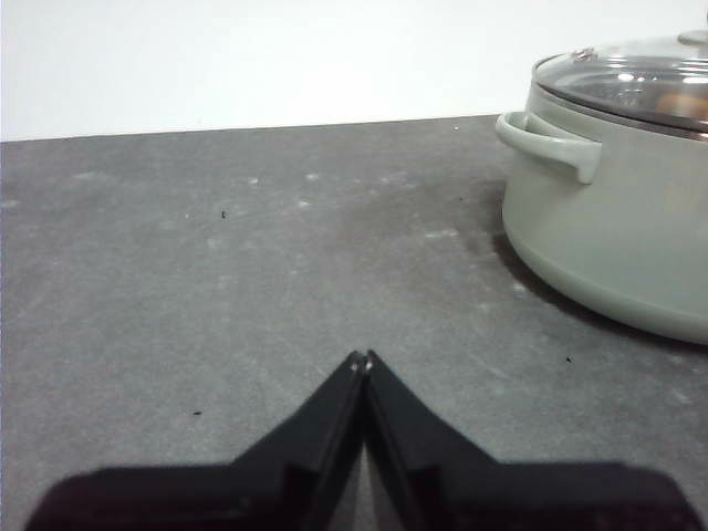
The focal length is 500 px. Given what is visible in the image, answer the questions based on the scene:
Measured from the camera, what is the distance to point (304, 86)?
2.329 ft

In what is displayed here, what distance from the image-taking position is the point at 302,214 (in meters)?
0.48

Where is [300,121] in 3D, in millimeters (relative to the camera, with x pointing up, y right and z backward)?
(212, -91, -734)

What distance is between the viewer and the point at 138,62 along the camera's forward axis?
2.153 feet

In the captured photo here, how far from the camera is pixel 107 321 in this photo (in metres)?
0.34

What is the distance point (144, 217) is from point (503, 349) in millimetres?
345

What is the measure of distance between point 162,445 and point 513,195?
28.2 cm

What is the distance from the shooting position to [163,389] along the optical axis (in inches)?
11.36

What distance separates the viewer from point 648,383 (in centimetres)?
29.3

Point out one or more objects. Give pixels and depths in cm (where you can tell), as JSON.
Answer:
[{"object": "lid", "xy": [643, 79]}, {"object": "pot", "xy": [607, 226], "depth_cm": 29.5}]

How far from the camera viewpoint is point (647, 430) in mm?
264

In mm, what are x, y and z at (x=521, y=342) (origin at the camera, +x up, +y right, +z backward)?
(-49, 103, -324)

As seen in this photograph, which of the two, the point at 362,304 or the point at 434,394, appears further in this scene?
the point at 362,304

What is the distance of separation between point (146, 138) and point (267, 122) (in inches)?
6.45

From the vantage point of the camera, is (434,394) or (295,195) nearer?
(434,394)

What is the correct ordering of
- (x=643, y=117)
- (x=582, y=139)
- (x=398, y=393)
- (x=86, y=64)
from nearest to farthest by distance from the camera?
(x=398, y=393) → (x=643, y=117) → (x=582, y=139) → (x=86, y=64)

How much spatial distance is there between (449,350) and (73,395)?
0.22m

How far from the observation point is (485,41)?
0.72 meters
